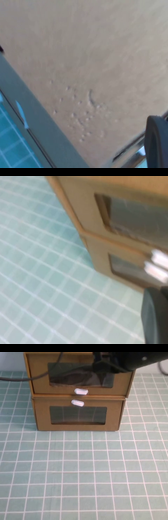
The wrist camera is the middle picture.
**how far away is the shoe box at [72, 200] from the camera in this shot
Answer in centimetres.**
25.5 cm.

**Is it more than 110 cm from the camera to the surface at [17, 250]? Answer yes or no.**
No.

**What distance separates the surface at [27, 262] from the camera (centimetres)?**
55.8 cm.

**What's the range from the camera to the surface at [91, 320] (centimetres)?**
43.9 cm.

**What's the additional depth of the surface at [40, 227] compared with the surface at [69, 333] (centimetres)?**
16.3 cm.

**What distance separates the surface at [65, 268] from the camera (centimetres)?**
51.5 cm.

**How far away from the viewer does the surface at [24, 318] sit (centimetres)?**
48.5 cm.

